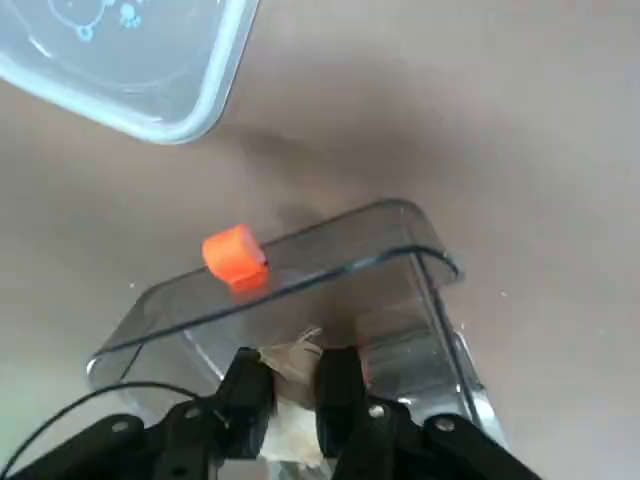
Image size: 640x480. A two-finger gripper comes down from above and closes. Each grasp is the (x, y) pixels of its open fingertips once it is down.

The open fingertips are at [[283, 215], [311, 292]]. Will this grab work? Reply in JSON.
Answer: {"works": true}

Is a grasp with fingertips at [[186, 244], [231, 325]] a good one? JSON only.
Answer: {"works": true}

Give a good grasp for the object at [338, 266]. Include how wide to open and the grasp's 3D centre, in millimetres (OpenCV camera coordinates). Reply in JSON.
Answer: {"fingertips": [[183, 195], [279, 309]], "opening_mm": 80, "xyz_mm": [-45, 7, 200]}

